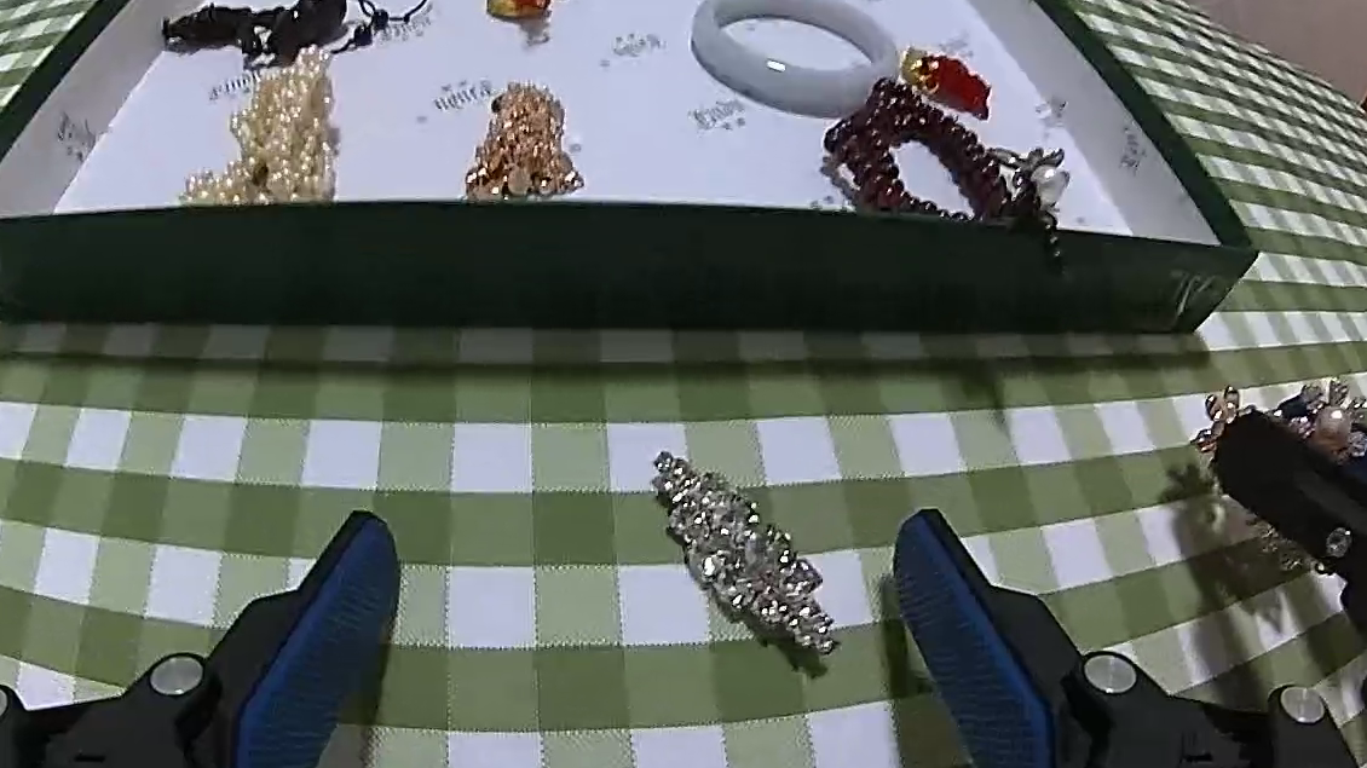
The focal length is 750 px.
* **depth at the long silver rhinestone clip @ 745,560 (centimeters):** 12
